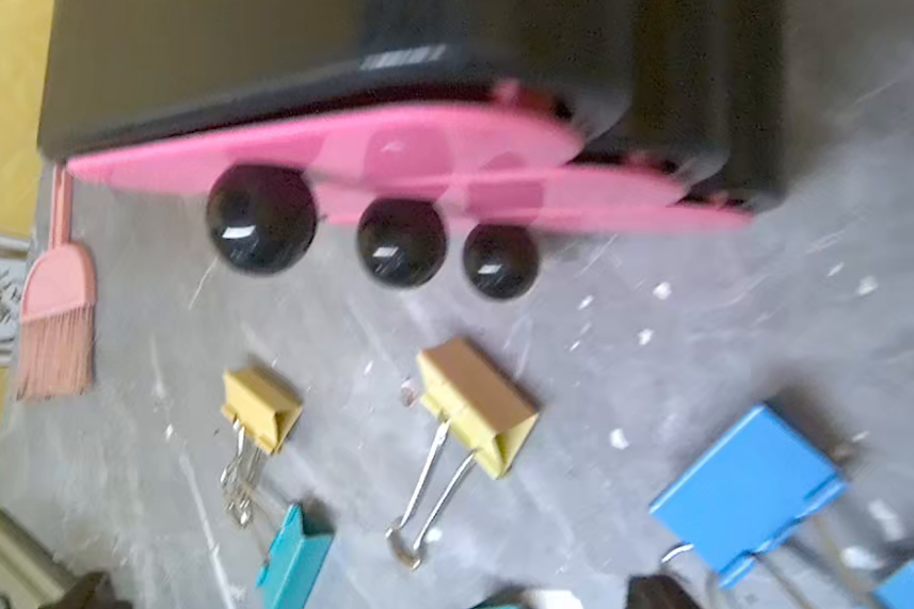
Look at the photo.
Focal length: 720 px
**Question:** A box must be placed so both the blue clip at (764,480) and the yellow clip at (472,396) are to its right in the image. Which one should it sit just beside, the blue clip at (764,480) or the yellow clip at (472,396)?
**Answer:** The yellow clip.

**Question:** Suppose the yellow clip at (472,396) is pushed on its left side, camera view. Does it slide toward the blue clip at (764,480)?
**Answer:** Yes.

